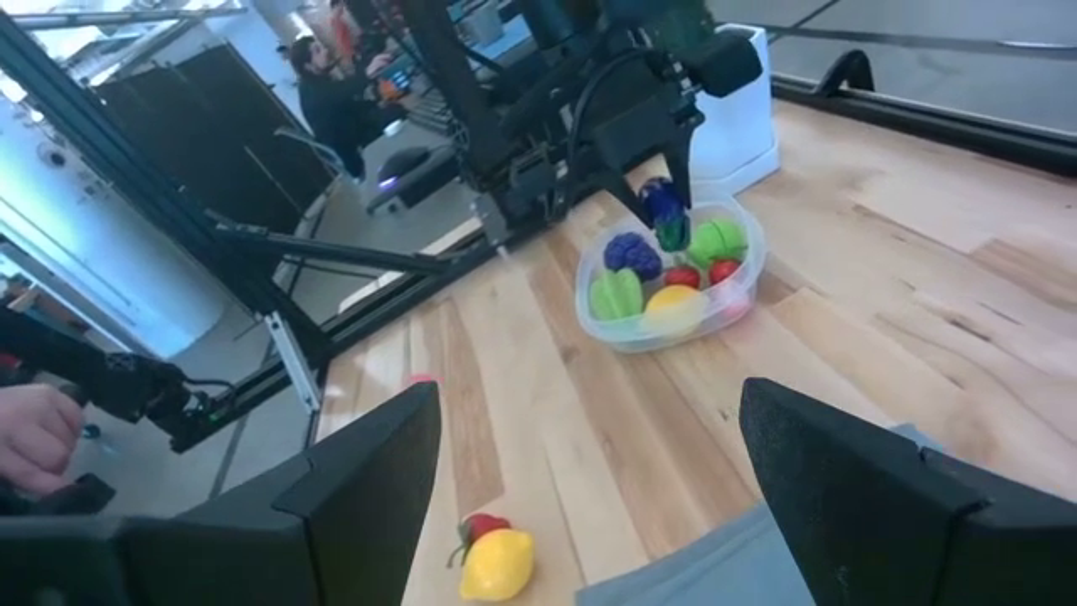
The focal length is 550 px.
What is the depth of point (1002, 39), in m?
2.001
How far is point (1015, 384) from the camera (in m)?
0.315
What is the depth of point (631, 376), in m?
0.477
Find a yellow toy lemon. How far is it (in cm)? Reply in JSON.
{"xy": [498, 564], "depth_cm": 35.7}
